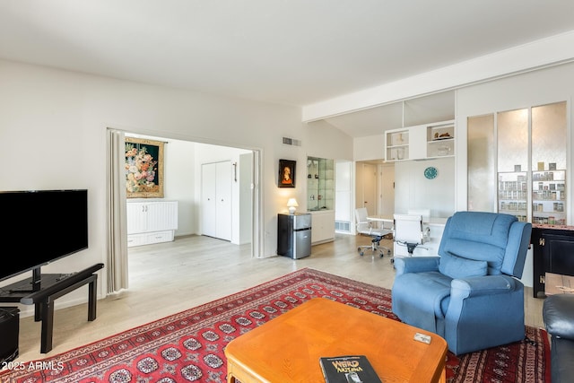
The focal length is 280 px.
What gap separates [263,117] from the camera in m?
5.14

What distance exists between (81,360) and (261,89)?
3806 mm

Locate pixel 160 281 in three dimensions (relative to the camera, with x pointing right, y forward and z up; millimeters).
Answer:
(-1770, 3883, -1251)

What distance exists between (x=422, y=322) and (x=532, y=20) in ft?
9.76

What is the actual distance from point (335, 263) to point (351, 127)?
11.7ft

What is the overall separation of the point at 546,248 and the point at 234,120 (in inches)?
179

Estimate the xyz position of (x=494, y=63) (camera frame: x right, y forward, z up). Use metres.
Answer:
(2.53, 3.39, 1.56)

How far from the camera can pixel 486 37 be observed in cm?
293

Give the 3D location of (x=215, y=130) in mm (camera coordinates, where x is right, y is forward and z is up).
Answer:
(-1146, 4477, 981)

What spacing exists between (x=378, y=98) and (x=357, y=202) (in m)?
3.72

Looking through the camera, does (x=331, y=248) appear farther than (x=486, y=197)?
Yes

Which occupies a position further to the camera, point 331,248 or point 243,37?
point 331,248

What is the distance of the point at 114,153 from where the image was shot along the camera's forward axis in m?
3.44

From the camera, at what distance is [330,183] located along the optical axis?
6.95 metres

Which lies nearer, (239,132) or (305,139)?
(239,132)

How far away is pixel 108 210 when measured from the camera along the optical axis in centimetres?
341

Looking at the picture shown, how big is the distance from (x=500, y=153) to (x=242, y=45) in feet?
11.8

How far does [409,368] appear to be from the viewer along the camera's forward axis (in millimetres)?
1414

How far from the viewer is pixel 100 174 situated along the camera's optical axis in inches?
131

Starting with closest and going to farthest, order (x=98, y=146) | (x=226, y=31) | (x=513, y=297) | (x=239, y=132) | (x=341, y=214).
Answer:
(x=513, y=297)
(x=226, y=31)
(x=98, y=146)
(x=239, y=132)
(x=341, y=214)

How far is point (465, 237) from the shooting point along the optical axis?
277 centimetres

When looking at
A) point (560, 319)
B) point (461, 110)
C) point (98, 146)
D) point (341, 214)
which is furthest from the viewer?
point (341, 214)

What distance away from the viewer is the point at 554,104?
3.36 m
